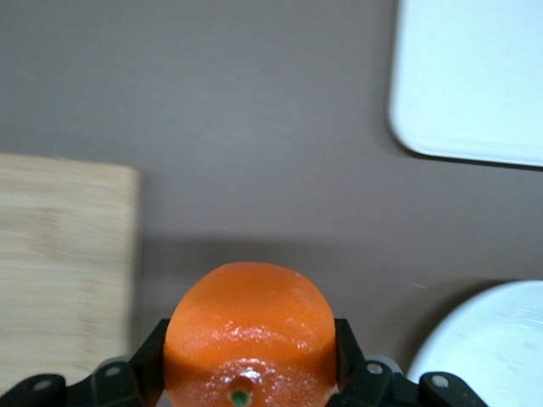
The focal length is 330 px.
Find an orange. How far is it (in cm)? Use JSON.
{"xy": [249, 341], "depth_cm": 11.6}
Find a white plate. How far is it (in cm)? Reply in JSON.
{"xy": [487, 343], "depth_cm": 29.6}
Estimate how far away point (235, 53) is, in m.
0.255
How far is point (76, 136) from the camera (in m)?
0.242
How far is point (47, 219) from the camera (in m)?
0.233
